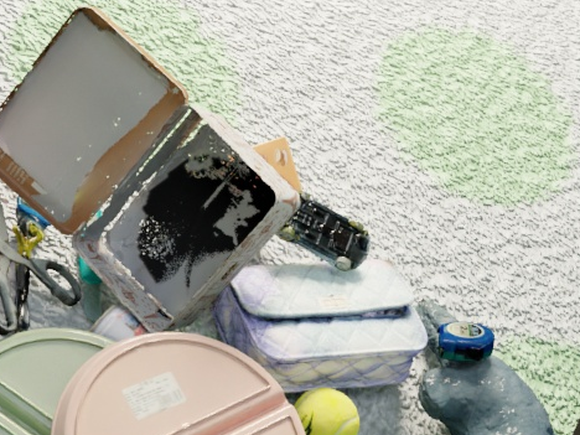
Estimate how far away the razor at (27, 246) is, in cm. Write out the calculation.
Opposite edges: (33, 209), (20, 328)
Real span across the view ≈ 11.3 cm
Apparent span = √((33 − 20)² + (328 − 209)²) = 120 px
Focal length ≈ 1140 px
Depth = focal length × real span / apparent span = 1140 × 11.3 / 120 = 107.3 cm
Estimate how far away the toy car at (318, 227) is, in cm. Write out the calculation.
Opposite edges: (292, 216), (366, 257)
Real span across the view ≈ 8.2 cm
Apparent span = √((366 − 292)² + (257 − 216)²) = 85 px
Depth = focal length × real span / apparent span = 1140 × 8.2 / 85 = 110.0 cm
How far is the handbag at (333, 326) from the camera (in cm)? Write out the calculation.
Opposite edges: (217, 333), (423, 323)
Real span across the view ≈ 20.0 cm
Apparent span = √((423 − 217)² + (333 − 323)²) = 206 px
Depth = focal length × real span / apparent span = 1140 × 20.0 / 206 = 110.7 cm
